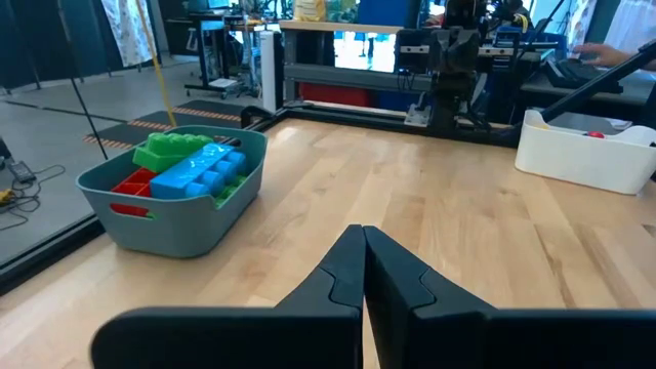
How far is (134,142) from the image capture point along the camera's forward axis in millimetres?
2998

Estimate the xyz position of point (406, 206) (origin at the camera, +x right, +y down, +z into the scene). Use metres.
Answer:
(0.104, 0.025, 0.458)

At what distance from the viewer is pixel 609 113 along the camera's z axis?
76.9 cm

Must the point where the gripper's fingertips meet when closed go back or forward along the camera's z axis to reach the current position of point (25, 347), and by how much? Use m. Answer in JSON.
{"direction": "forward", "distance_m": 0.142}

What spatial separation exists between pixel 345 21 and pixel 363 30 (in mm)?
339

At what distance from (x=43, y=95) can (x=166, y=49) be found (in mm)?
1788

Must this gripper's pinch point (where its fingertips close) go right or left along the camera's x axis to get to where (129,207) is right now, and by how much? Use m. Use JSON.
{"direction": "left", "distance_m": 0.199}

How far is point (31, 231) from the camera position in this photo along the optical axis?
1.80 m

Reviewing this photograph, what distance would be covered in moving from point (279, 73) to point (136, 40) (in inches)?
157.49

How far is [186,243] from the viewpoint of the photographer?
0.33 m

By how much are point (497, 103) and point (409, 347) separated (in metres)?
1.08

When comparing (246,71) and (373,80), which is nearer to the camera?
(373,80)

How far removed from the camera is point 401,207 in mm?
455

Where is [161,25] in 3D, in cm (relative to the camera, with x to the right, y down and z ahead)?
(-256.5, -247.0, 498.0)

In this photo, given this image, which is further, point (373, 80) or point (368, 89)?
point (368, 89)

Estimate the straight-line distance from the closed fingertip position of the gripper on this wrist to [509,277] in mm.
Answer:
297

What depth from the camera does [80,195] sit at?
84.39 inches

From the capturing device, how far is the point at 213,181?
383 mm

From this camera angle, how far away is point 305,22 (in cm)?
194.7

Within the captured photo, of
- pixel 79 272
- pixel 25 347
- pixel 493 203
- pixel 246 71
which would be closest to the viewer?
pixel 25 347

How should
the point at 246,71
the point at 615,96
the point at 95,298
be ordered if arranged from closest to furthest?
the point at 95,298 < the point at 615,96 < the point at 246,71

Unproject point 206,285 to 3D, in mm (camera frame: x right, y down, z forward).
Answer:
(-119, 93, 317)

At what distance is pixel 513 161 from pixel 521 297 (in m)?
0.37

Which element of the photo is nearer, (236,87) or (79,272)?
(79,272)

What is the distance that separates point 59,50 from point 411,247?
592.4 cm

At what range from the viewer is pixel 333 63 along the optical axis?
8.016ft

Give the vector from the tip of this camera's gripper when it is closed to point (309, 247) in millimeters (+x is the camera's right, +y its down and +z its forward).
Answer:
(-35, 47, 263)
